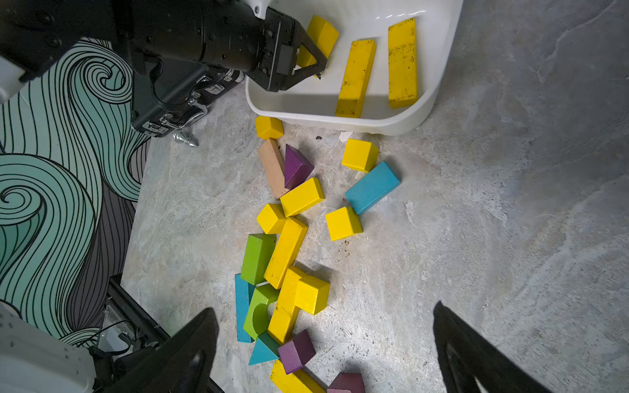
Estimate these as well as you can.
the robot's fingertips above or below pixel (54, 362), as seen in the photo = above
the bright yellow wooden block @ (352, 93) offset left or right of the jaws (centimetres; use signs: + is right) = +4
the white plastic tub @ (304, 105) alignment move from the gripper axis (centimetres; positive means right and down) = (-3, -5)
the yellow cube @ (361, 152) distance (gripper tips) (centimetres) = 19
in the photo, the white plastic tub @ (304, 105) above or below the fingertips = above
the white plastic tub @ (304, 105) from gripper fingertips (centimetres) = 29
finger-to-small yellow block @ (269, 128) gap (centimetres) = 28
